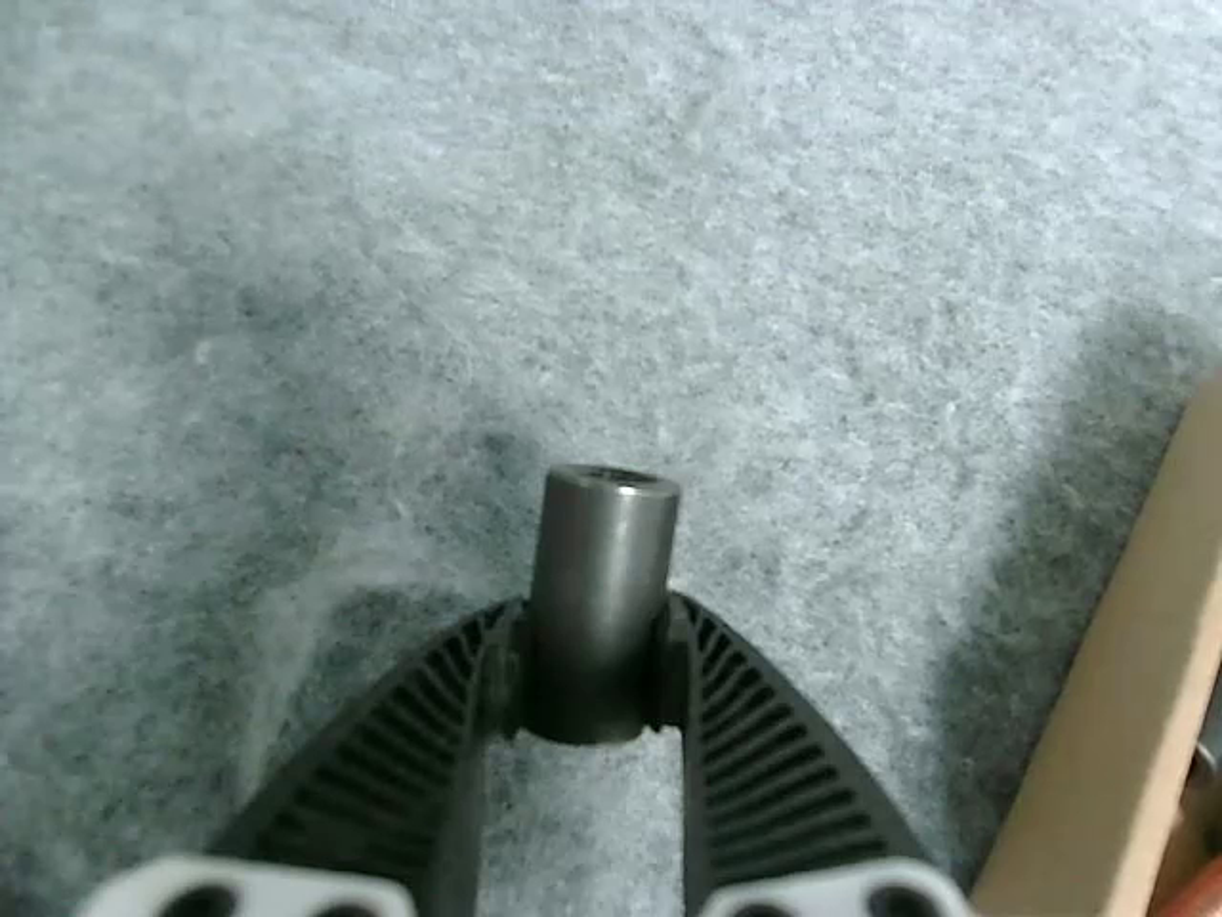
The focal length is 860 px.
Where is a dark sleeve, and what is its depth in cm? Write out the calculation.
Position in the image: (600, 593)
Edge pixels: (531, 597), (659, 614)
Size in the image = √((659 - 531)² + (614 - 597)²) = 129 px
Physical size ≈ 1.9 cm
Depth = focal length · physical size / size in the image = 860 · 1.9 / 129 = 12.7 cm
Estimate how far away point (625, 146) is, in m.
0.24
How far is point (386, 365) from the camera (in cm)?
18.9
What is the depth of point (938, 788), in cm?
16.9
